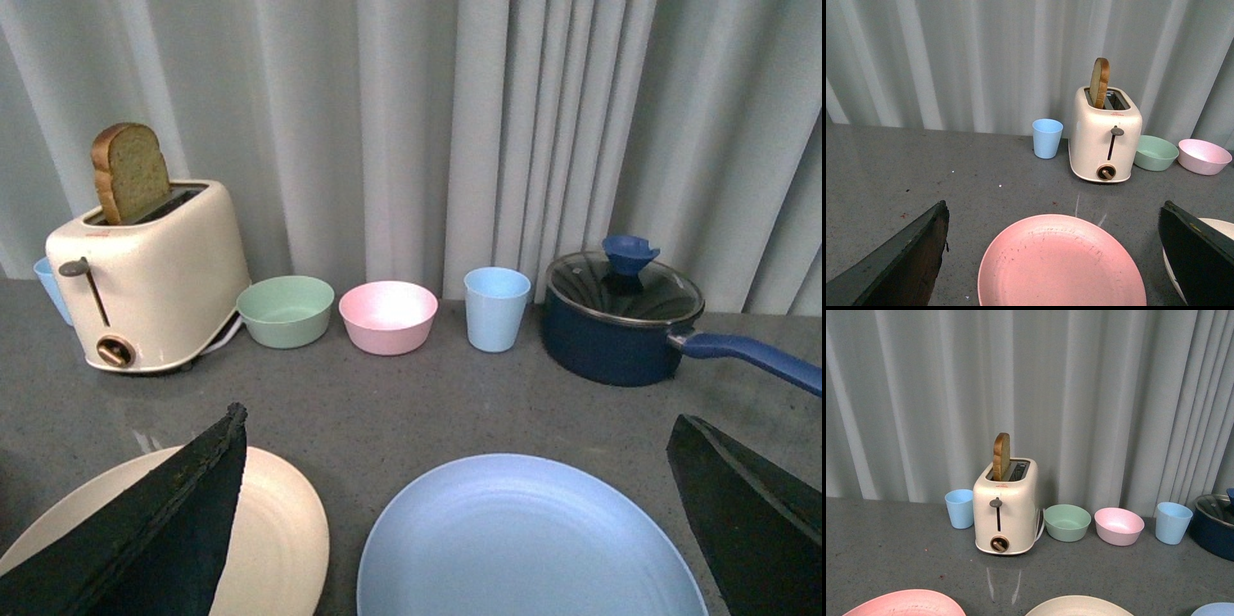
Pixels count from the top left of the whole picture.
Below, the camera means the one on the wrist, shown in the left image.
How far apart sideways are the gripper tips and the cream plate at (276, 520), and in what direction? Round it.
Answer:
4 in left.
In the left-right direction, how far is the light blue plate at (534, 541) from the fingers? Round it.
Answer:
3 in right.
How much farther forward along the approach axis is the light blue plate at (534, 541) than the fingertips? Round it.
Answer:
7 in.
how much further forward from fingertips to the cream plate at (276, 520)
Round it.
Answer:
7 in.
